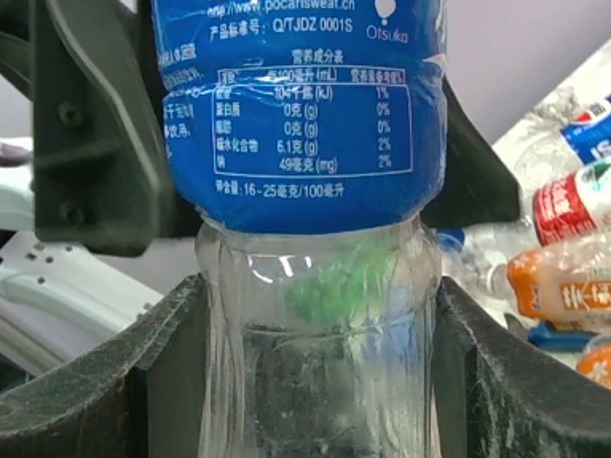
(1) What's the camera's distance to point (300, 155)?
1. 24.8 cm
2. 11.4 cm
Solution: 2
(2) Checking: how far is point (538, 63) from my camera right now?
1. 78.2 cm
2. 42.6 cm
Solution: 1
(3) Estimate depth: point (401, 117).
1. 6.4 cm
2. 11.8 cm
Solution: 2
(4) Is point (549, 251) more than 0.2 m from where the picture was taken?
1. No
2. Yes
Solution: 2
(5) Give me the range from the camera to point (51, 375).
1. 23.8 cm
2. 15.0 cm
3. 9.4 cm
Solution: 3
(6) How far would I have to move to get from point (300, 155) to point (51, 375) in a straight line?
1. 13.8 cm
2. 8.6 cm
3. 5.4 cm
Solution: 3
